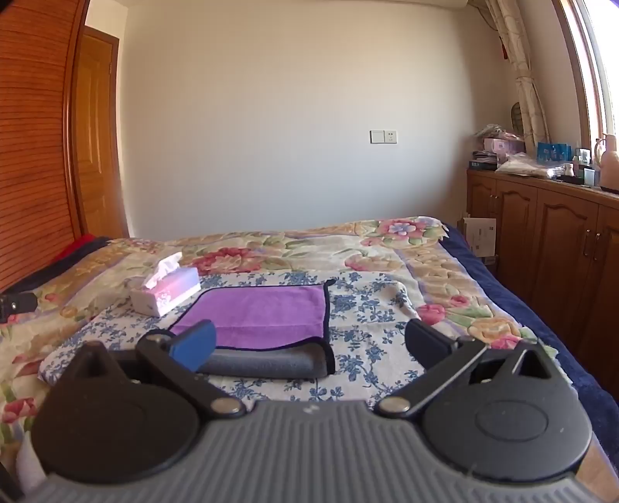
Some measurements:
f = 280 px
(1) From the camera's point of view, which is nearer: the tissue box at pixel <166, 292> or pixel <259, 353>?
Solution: pixel <259, 353>
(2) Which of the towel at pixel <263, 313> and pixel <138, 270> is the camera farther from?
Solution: pixel <138, 270>
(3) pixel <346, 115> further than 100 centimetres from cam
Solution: Yes
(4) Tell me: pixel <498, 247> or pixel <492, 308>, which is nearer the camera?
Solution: pixel <492, 308>
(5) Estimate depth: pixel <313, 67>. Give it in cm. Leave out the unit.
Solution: 153.7
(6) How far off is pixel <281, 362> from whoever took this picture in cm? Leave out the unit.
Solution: 34.7
